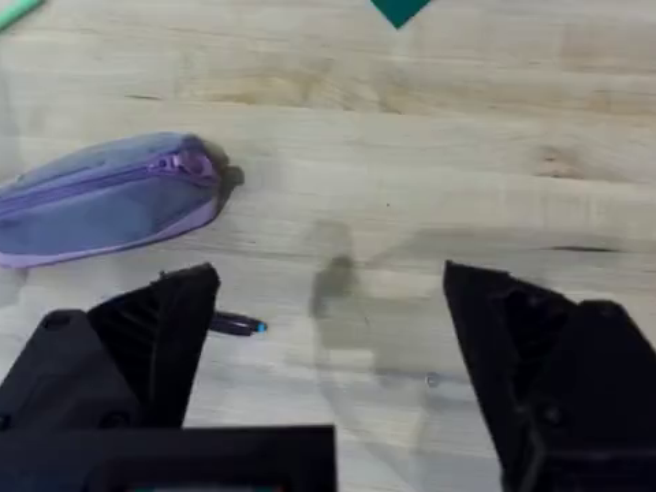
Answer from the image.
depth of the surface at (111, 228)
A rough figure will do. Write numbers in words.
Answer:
Thirty-nine centimetres
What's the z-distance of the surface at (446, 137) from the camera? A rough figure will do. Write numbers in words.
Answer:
Forty-three centimetres
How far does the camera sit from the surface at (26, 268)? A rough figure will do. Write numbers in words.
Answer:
Forty-six centimetres
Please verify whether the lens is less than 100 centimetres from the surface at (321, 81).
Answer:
Yes
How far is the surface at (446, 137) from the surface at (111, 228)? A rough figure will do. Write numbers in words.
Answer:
Twenty-nine centimetres
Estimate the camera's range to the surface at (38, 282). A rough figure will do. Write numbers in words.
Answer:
Forty-six centimetres
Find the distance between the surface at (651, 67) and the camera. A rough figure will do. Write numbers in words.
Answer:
Forty-two centimetres
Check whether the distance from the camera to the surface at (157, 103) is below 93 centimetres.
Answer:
Yes
